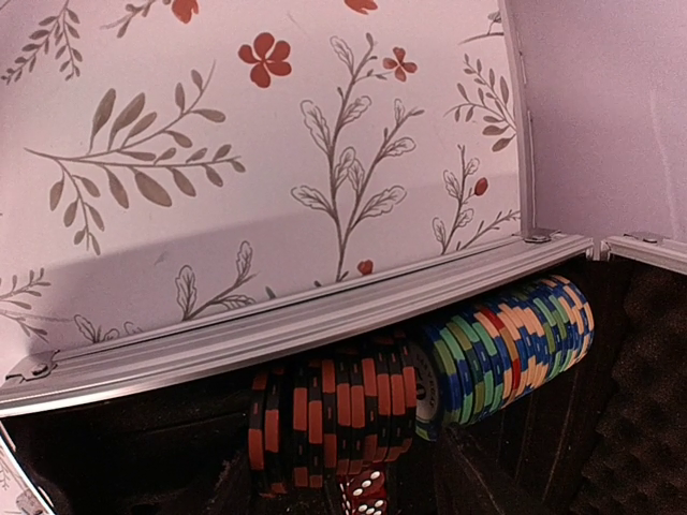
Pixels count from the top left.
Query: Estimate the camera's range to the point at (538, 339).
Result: Approximately 10.2 cm
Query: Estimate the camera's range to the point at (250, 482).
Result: Approximately 7.9 cm
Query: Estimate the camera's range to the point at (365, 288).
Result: Approximately 11.4 cm
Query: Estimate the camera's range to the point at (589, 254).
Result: Approximately 11.9 cm
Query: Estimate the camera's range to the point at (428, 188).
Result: Approximately 12.5 cm
